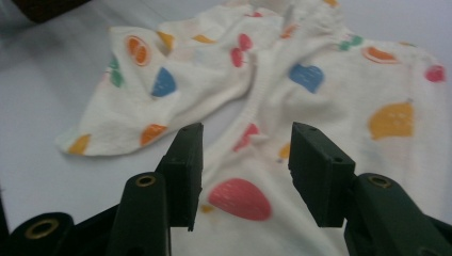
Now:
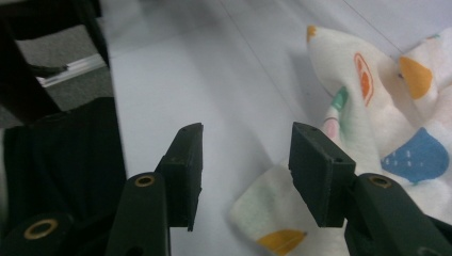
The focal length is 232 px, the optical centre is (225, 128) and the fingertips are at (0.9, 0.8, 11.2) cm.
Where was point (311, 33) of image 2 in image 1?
[109, 30]
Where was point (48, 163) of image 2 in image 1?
out of view
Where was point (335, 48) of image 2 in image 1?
[115, 35]
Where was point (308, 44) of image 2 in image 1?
[108, 37]
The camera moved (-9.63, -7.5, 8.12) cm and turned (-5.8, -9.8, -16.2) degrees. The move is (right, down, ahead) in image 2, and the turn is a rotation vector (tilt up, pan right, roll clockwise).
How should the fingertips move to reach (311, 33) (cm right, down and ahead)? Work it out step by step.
Same point in image 1: (109, 30)
Lens distortion: small
With the camera's turn undone = (109, 30) rotated by (5.8, 9.8, 16.2) degrees = (184, -15)
Parallax in x = 184 − 311 = -127 px
Pixels from centre = 184 − 225 = -41 px
Depth = (focal length × move right − pixels from centre × move ahead) ÷ parallax = (232 × (-9.63) − (-41) × 8.12) ÷ (-127) = (-2234.16 − (-332.92)) ÷ (-127) = -1901.24 ÷ (-127) = 15.0 cm
Right of the camera ≈ 5.7 cm
Down from the camera ≈ -6.2 cm
Offset = (right, down, depth) − fingertips = (5.7, -6.2, 15.0) − (0.9, 0.8, 11.2) = (4.8, -7.0, 3.8) cm
Is that point where the fingertips would close? no
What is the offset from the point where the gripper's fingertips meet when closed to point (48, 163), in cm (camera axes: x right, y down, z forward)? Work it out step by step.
Same point in image 1: out of view, so can't triangulate
Depth by eye ≈ 22.6 cm
Right of the camera ≈ -17.4 cm
Down from the camera ≈ 3.5 cm
Offset = (right, down, depth) − fingertips = (-17.4, 3.5, 22.6) − (0.9, 0.8, 11.2) = (-18.3, 2.7, 11.4) cm
Is that point where the fingertips would close? no
